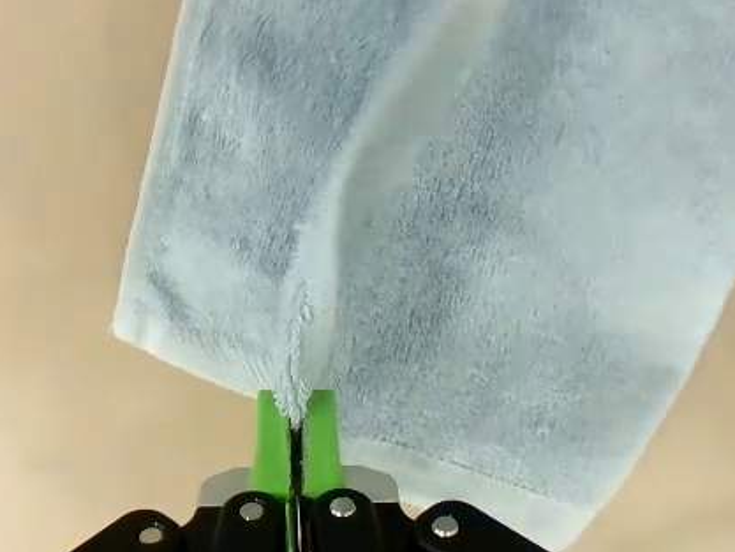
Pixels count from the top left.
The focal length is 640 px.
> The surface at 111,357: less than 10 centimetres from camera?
No
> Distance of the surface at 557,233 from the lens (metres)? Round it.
Approximately 0.18 metres
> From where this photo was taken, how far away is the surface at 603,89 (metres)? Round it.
Approximately 0.16 metres
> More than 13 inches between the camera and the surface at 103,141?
No
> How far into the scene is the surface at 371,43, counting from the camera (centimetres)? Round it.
Approximately 17 centimetres
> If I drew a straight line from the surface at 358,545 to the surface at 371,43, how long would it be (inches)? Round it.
Approximately 5 inches
